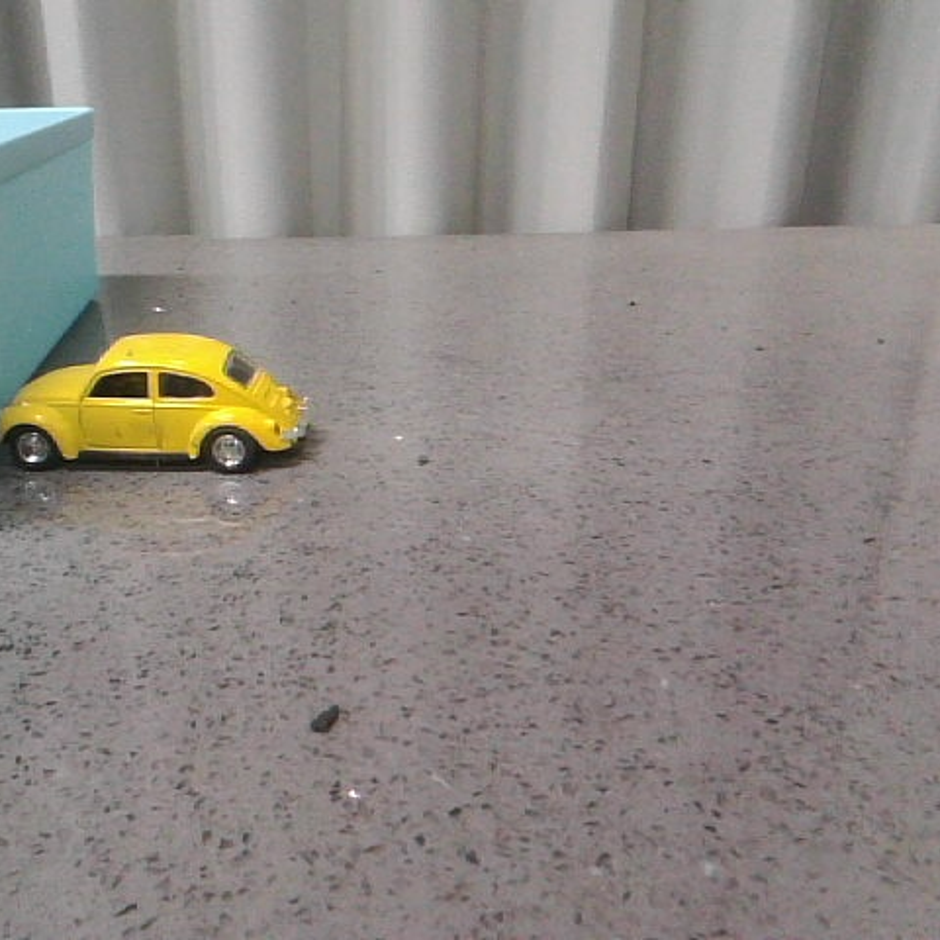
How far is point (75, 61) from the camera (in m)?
0.684
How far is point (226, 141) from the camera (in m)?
0.706
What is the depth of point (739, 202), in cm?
72.0
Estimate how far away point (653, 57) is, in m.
0.754
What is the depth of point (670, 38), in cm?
74.1
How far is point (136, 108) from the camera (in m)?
0.729
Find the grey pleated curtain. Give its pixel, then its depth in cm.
(408, 114), 69.0 cm
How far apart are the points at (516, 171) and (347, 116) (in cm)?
14.2
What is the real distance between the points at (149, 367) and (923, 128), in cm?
63.4
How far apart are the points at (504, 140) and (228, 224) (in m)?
0.230
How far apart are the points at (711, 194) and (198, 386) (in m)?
0.555
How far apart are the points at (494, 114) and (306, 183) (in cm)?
16.1
